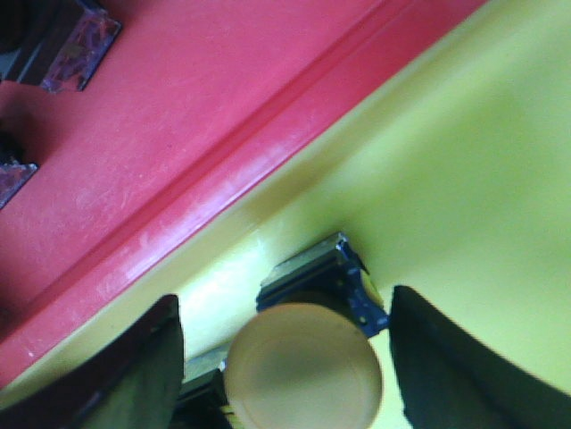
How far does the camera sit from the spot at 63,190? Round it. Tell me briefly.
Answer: 18 centimeters, roughly.
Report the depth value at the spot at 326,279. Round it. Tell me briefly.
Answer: Somewhere near 13 centimeters.
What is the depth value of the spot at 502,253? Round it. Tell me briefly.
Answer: Around 16 centimeters.
